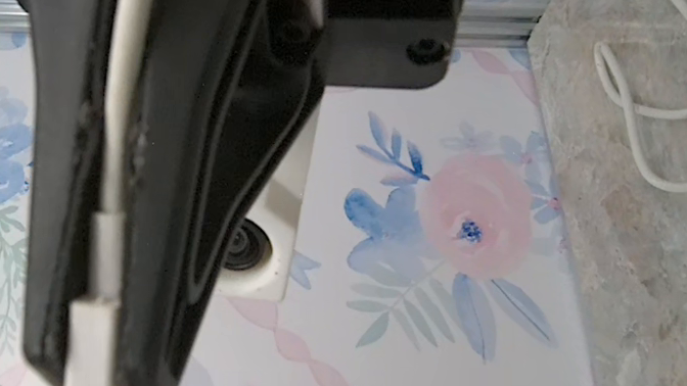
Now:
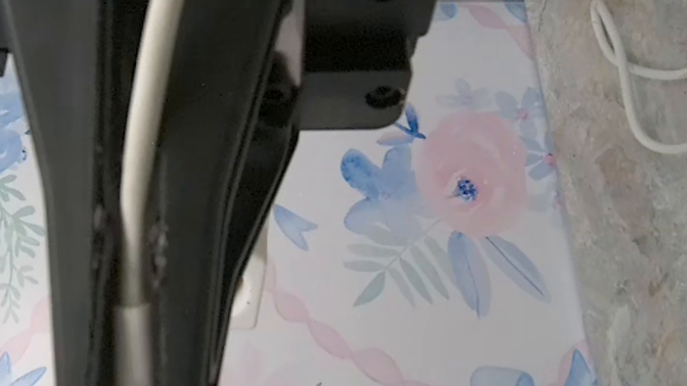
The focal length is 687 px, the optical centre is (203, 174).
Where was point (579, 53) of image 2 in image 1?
[583, 96]
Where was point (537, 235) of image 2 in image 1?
[543, 279]
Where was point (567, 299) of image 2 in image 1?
[575, 345]
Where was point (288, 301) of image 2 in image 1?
[290, 340]
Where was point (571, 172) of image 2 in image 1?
[577, 214]
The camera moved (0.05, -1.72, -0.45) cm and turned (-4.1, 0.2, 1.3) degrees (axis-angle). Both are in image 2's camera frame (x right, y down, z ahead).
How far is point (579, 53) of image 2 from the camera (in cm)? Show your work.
In image 1: (583, 96)
Lens distortion: small, but non-square pixels can throw off triangulation
Depth ≈ 67.8 cm
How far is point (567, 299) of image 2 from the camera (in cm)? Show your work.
In image 1: (575, 345)
Lens distortion: small, but non-square pixels can throw off triangulation
Depth ≈ 69.3 cm
